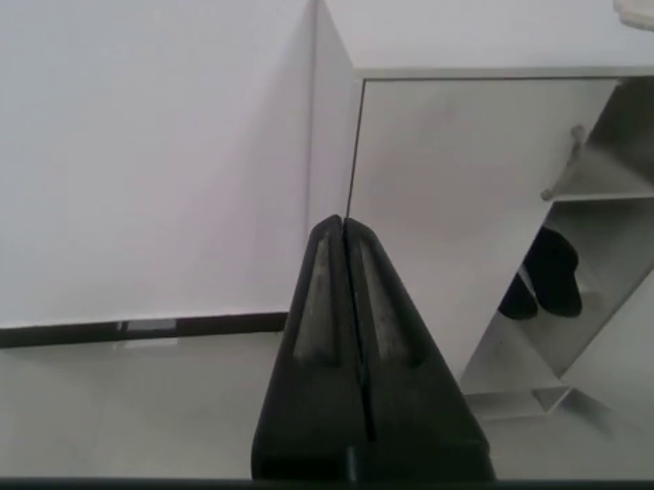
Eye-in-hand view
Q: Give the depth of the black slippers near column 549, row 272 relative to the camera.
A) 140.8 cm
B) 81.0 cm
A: B
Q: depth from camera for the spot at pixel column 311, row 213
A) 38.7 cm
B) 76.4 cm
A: B
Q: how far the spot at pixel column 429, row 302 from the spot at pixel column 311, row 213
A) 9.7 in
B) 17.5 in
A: A
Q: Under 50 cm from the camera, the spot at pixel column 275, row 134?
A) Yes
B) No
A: B
